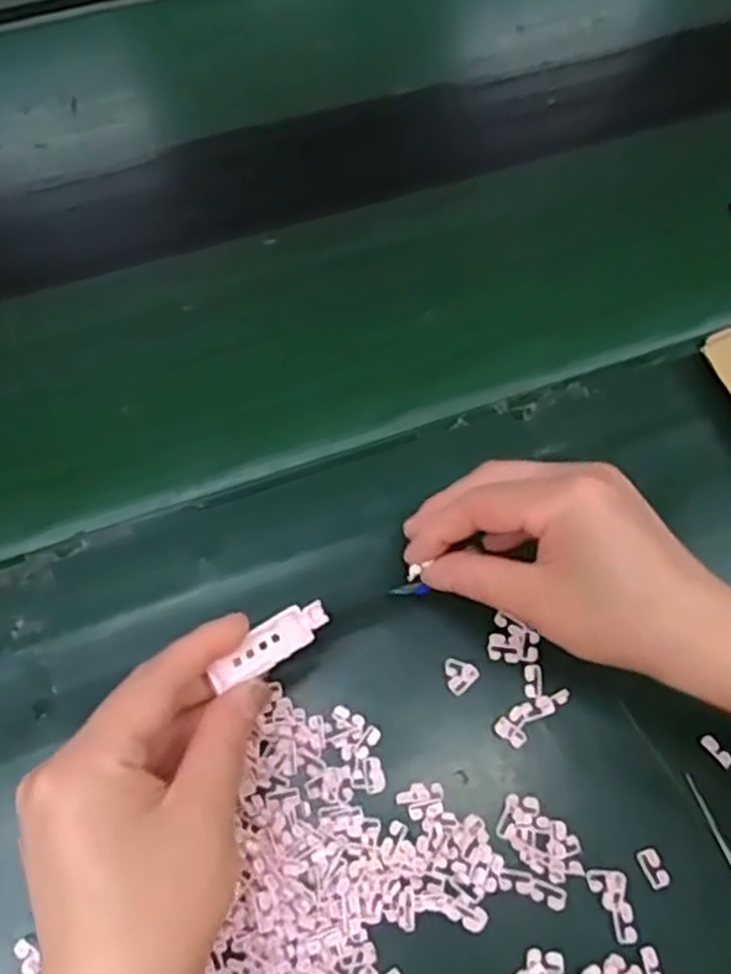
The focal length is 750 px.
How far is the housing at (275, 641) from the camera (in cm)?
29.9
